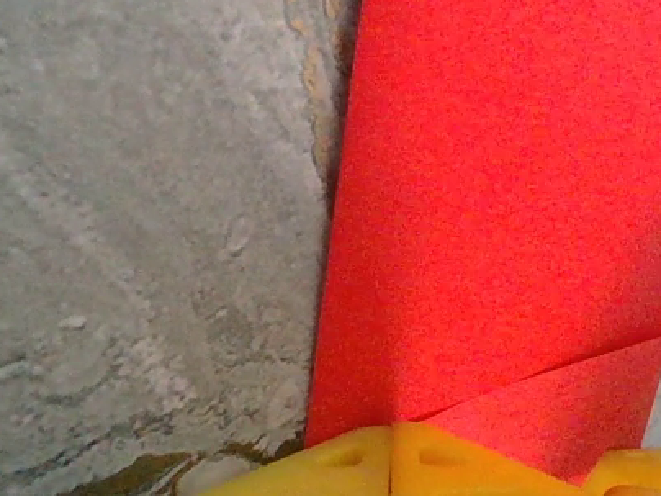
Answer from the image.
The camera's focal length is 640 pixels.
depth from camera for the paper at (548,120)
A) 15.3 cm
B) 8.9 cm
B
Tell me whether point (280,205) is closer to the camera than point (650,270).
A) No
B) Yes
B
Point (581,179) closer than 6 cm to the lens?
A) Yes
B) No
B
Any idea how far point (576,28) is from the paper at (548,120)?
1.3 cm
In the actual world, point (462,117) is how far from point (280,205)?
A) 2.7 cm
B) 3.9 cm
A
